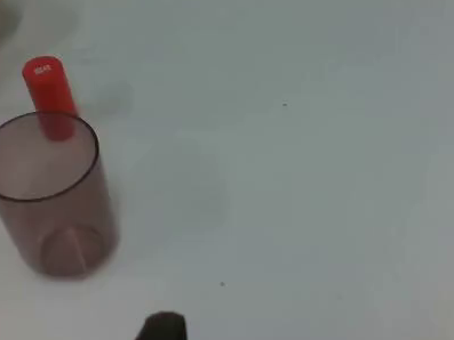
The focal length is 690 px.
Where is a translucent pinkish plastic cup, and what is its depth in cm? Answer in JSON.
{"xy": [44, 183], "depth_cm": 45.3}
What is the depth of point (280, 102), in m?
0.556
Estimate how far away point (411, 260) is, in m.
0.455
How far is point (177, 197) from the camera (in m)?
0.497
